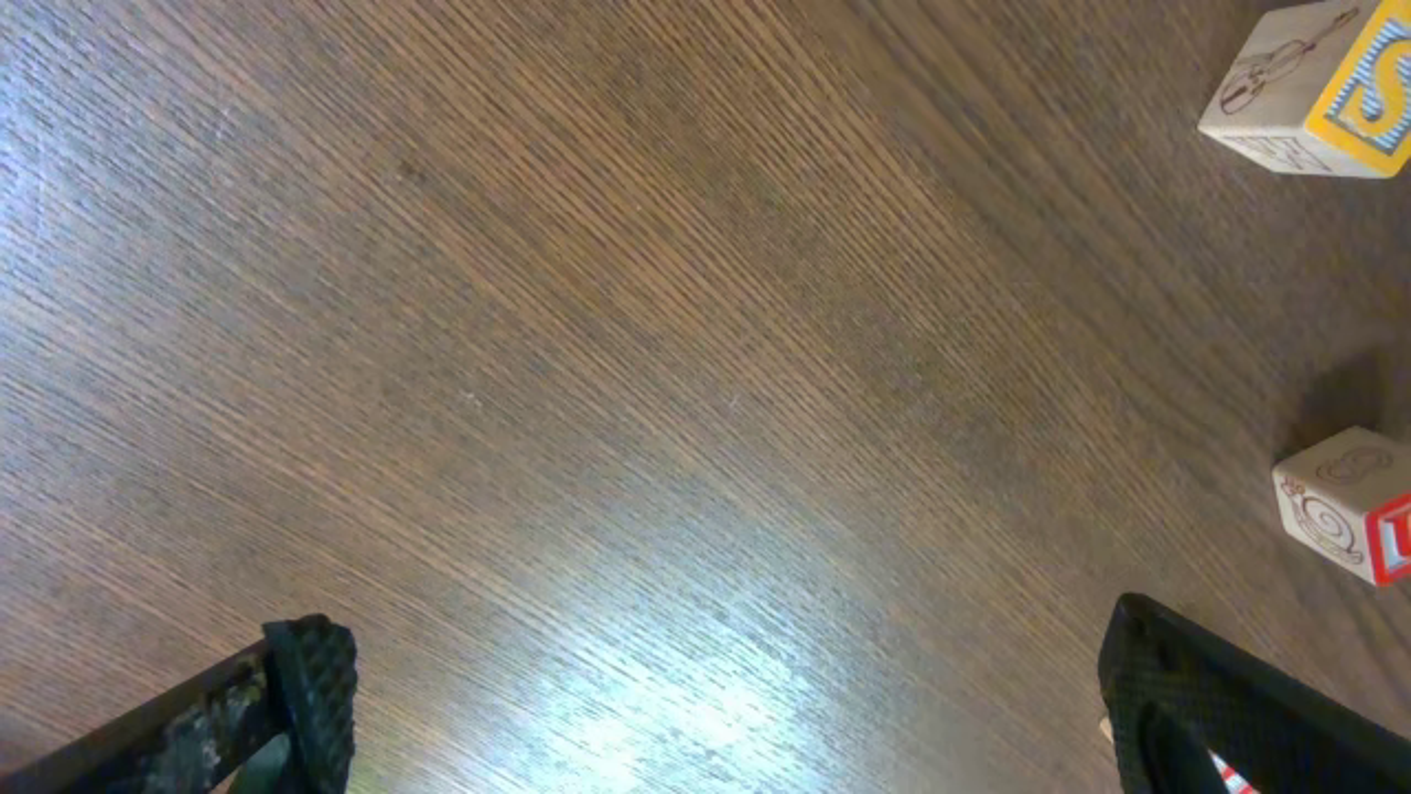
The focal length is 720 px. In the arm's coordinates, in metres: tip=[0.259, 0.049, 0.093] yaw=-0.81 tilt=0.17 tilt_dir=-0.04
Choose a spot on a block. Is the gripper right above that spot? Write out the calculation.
Block: at (1345, 481)
Where the gripper would land: (656, 395)
Gap right in the picture: about 0.204 m
Gap up in the picture: about -0.028 m
Picture right, in the arm's axes = (cos(yaw), sin(yaw)) = (cos(-0.81), sin(-0.81)) = (0.689, -0.724)
Picture up, in the arm's axes = (-sin(yaw), cos(yaw)) = (0.724, 0.689)
Move = gap right * picture right + gap up * picture up = 0.204 * (0.689, -0.724) + (-0.028) * (0.724, 0.689) = (0.120, -0.167) m
Goal = tip + move = (0.259, 0.049) + (0.120, -0.167) = (0.379, -0.118) m
Distance to move = sqrt(0.120^2 + (-0.167)^2) = 0.206 m
Lined up (within 0.02 m)? 0.206 >= 0.02, so no
